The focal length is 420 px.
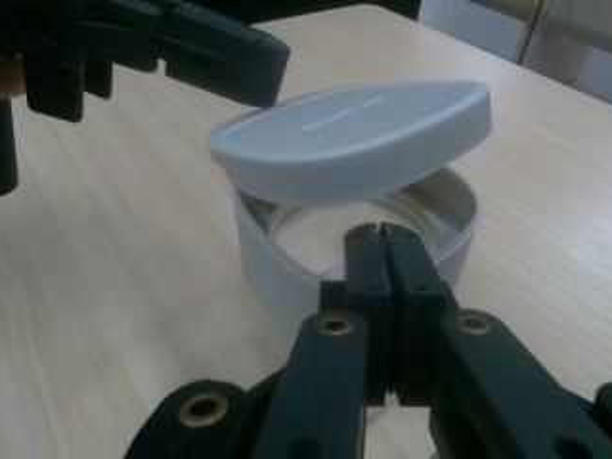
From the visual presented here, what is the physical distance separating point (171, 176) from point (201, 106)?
0.104m

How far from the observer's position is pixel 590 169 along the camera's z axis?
32.2 centimetres

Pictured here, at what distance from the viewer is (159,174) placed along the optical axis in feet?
1.029

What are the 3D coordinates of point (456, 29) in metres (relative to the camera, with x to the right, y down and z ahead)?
(0.801, -1.066, 2.147)

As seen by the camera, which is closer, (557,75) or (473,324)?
(473,324)

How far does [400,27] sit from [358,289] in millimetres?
545

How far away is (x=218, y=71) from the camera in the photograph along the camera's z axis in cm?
15.3

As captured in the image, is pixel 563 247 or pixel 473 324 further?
pixel 563 247

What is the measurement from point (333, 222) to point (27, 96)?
0.169 metres

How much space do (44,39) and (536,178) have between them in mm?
317

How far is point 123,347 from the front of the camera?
215 millimetres

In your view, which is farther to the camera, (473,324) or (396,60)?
(396,60)

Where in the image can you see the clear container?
[274, 268]

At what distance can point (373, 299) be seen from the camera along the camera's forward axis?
0.255 ft

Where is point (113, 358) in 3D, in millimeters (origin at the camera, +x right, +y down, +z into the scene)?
(-93, 63, 211)

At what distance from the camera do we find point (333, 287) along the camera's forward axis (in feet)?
0.287

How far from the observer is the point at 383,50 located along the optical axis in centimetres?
48.1

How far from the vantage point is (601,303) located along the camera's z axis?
22.9 centimetres
